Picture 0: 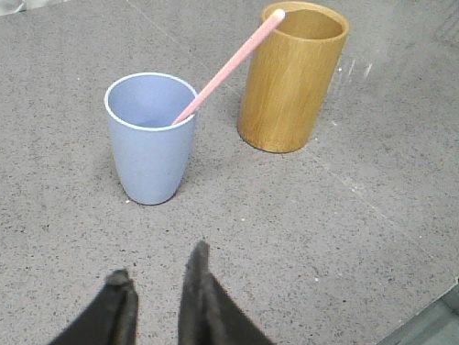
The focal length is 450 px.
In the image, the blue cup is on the left.
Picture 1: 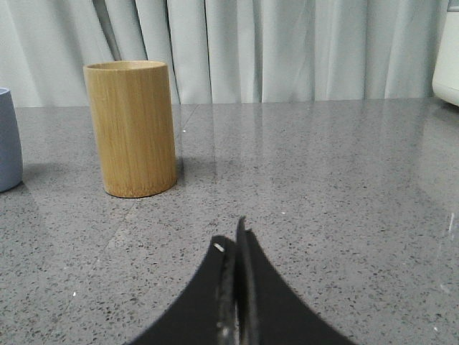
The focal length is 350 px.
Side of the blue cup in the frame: left.
